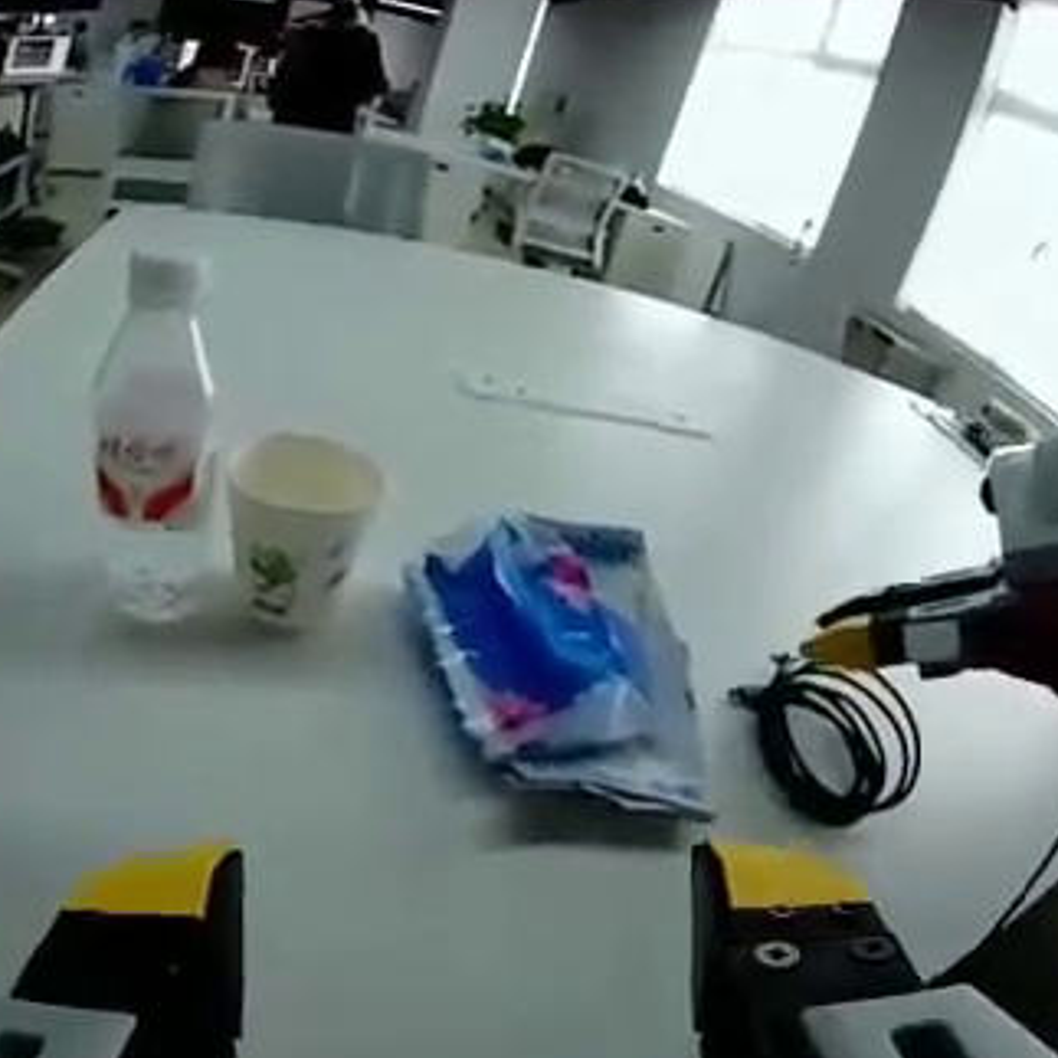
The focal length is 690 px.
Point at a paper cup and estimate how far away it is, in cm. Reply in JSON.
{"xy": [312, 476], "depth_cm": 32.7}
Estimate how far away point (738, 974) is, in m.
0.071
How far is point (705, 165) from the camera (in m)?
3.803
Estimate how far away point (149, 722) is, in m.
0.270
